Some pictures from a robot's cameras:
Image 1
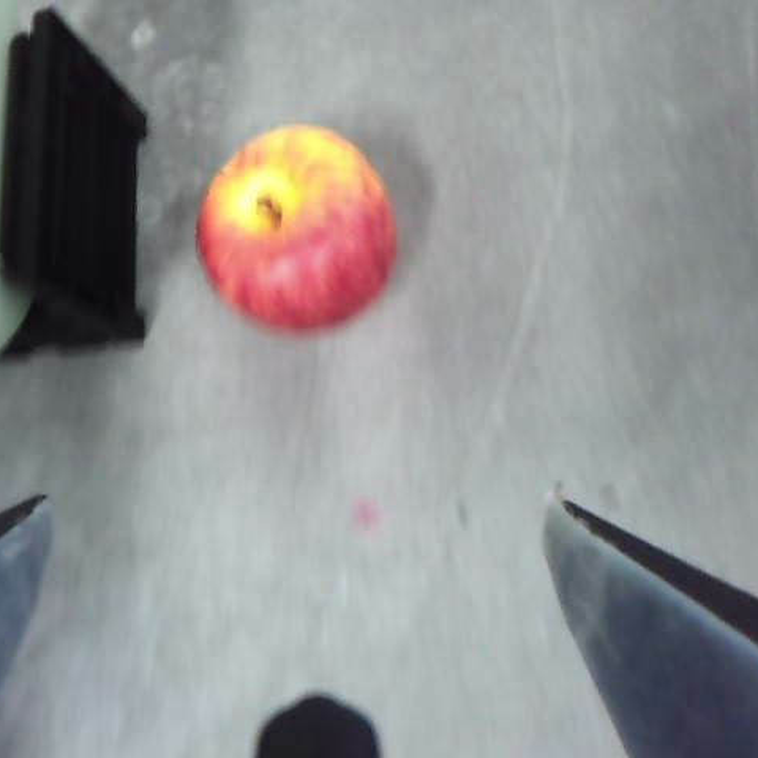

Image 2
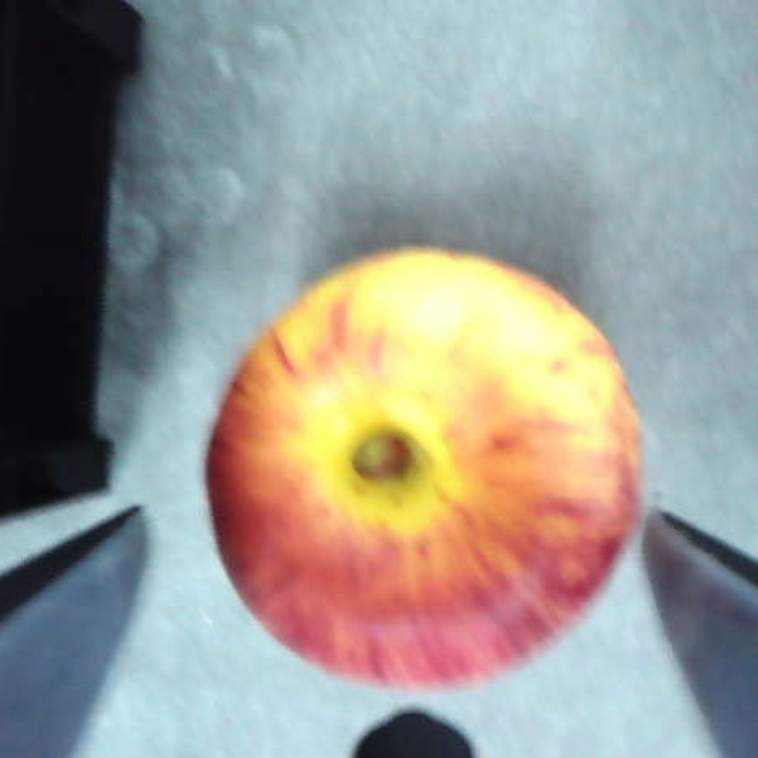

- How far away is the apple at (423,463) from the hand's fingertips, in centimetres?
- about 3.3 cm
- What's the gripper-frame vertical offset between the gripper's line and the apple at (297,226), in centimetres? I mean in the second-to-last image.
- 3.1 cm up
